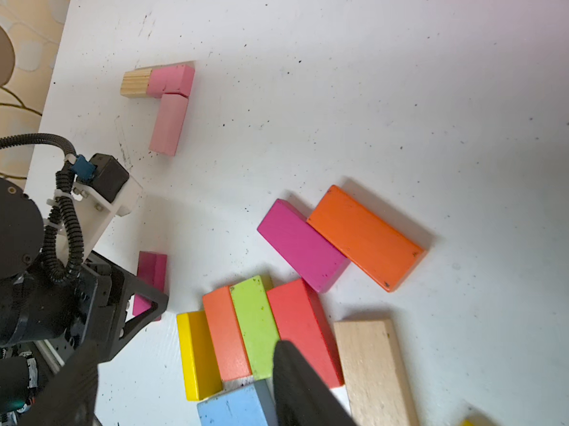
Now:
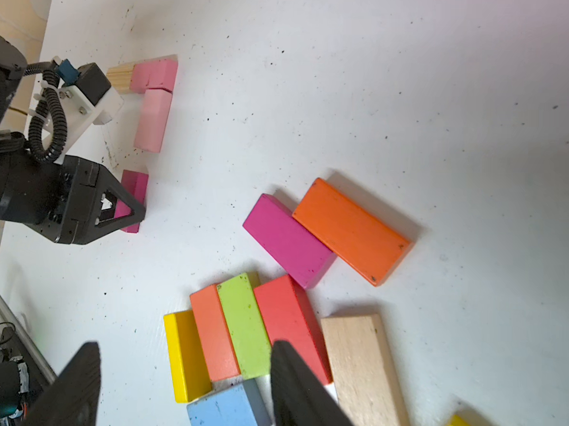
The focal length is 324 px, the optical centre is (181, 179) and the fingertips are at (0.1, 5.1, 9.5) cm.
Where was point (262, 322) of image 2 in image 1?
[275, 325]
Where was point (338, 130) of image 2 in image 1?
[353, 139]
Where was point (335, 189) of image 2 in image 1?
[350, 196]
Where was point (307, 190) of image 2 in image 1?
[322, 197]
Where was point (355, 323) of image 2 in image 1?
[367, 328]
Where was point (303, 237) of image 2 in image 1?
[317, 242]
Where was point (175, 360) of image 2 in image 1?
[187, 359]
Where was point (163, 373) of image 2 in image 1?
[173, 372]
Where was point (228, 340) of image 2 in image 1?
[240, 341]
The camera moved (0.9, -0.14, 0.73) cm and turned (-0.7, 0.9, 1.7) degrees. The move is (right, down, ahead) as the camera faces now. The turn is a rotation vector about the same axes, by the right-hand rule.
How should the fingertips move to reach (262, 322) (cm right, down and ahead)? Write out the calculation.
In image 1: (275, 325)
Lens distortion: small
With the camera's turn undone = (275, 325) rotated by (0.7, -0.9, -1.7) degrees = (273, 317)
Parallax in x = 273 - 262 = 11 px
Pixels from centre = 273 - 181 = 92 px
Depth = (focal length * move right - pixels from centre * move ahead) / parallax = (324 * 0.9 - 92 * 0.73) / 11 = (291.6 - 67.16) / 11 = 224.44 / 11 = 20.4 cm
Right of the camera ≈ 5.1 cm
Down from the camera ≈ 8.5 cm
From the fingertips = (right, down, depth) - fingertips = (5.1, 8.5, 20.4) - (0.1, 5.1, 9.5) = (5.0, 3.4, 10.9) cm
Between the fingers? no
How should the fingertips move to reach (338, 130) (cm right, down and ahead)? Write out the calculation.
In image 1: (353, 139)
Lens distortion: small
With the camera's turn undone = (353, 139) rotated by (0.7, -0.9, -1.7) degrees = (346, 130)
Parallax in x = 346 - 338 = 8 px, too small to triangulate
Depth ≈ 21.4 cm
Right of the camera ≈ 10.3 cm
Down from the camera ≈ -3.0 cm
From the fingertips = (right, down, depth) - fingertips = (10.3, -3.0, 21.4) - (0.1, 5.1, 9.5) = (10.2, -8.1, 11.9) cm
Between the fingers? no
